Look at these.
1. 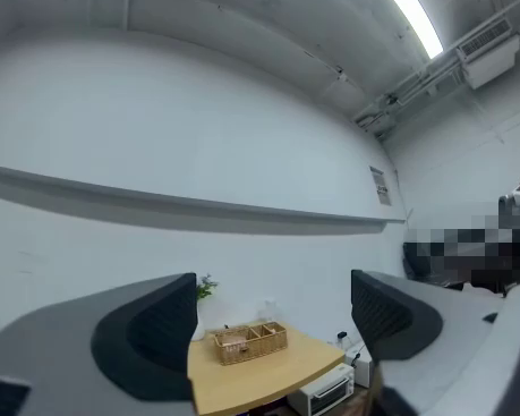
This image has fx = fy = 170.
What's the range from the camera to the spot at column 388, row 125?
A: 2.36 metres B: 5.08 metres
A

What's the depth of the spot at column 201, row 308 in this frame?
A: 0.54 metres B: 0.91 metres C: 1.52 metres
B

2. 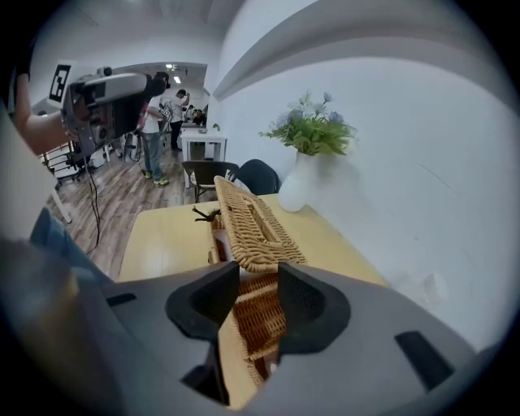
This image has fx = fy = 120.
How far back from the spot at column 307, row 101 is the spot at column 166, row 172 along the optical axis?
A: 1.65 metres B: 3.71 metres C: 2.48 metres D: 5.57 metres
A

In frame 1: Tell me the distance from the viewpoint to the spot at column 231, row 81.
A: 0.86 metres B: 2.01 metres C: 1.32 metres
C

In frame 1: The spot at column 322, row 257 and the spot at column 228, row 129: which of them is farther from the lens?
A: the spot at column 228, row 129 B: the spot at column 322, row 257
B

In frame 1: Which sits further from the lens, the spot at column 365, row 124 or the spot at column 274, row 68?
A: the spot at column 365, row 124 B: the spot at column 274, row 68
A

